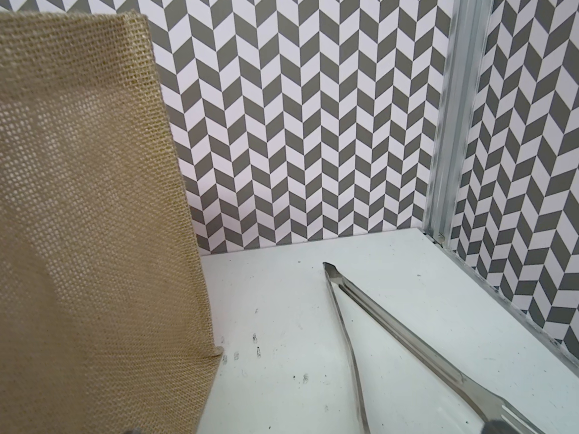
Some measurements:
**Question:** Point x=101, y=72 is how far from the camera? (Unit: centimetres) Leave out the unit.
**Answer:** 17.4

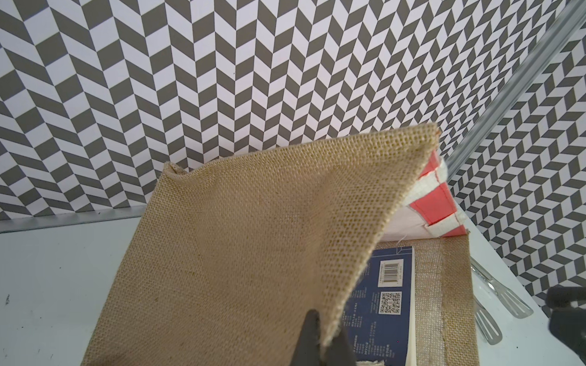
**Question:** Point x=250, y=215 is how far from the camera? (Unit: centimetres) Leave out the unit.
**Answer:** 17.2

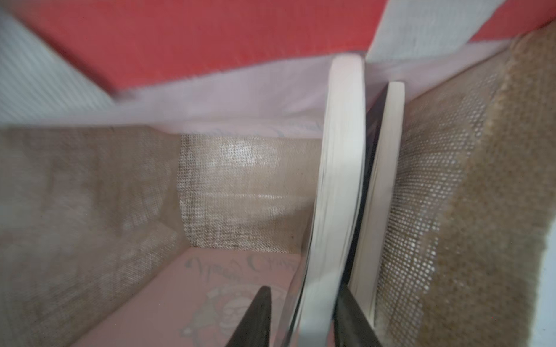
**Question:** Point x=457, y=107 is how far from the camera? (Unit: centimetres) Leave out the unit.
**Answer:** 9.1

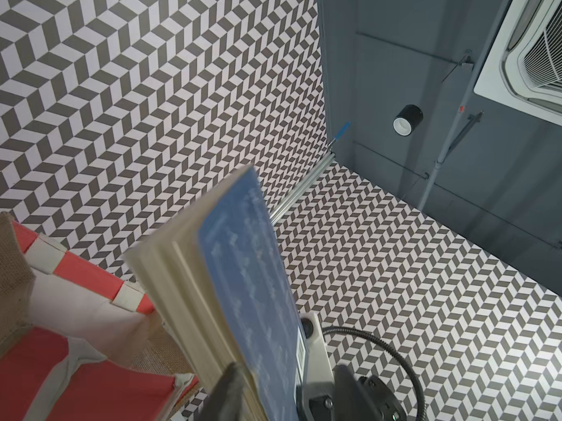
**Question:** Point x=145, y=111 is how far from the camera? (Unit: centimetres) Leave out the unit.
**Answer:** 50.7

